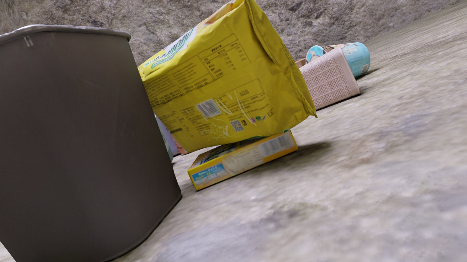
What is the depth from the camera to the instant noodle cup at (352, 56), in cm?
79.3
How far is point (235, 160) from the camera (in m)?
0.435
